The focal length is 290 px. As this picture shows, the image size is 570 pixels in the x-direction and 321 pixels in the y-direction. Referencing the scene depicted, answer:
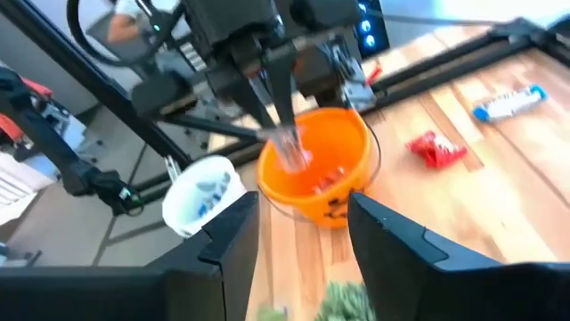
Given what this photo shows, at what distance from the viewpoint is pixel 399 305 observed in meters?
0.073

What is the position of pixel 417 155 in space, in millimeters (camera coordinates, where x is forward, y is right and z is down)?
(479, 223, -5)

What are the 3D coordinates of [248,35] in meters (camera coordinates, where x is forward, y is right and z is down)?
(0.214, -0.026, -0.091)

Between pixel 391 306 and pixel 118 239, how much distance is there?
2561mm

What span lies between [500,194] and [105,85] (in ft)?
2.115

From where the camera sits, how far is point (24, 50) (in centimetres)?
330.4

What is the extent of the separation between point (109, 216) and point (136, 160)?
1.933ft

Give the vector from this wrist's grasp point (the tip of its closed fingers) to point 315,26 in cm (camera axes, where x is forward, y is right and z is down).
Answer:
(11.2, 1.4, -12.0)

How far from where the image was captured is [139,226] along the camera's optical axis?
219.9 cm

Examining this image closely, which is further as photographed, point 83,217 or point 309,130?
point 83,217

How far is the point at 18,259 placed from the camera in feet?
8.981

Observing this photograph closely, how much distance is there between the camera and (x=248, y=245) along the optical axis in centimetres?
8.0

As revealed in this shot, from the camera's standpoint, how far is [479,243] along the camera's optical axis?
35.7cm

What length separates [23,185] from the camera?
135.29 inches

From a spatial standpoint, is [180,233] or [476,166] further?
[180,233]

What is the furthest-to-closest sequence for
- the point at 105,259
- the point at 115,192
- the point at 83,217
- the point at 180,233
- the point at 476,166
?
1. the point at 83,217
2. the point at 105,259
3. the point at 115,192
4. the point at 180,233
5. the point at 476,166

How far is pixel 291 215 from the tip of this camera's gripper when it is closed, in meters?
0.420

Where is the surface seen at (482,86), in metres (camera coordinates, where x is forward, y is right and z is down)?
(0.506, 0.352, -0.127)

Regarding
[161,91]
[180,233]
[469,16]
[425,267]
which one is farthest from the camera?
[469,16]

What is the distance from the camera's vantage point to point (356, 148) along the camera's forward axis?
1.434ft

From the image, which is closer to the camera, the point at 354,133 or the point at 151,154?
the point at 354,133

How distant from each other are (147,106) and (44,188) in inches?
174.57

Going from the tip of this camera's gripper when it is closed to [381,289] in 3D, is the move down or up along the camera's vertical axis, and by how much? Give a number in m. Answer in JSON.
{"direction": "down", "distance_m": 0.018}

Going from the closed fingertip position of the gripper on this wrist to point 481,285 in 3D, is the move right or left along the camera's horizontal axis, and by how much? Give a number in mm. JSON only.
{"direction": "right", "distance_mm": 22}

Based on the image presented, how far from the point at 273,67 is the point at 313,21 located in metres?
0.045

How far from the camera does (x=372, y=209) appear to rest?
9.0 cm

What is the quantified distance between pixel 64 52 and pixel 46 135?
0.289 metres
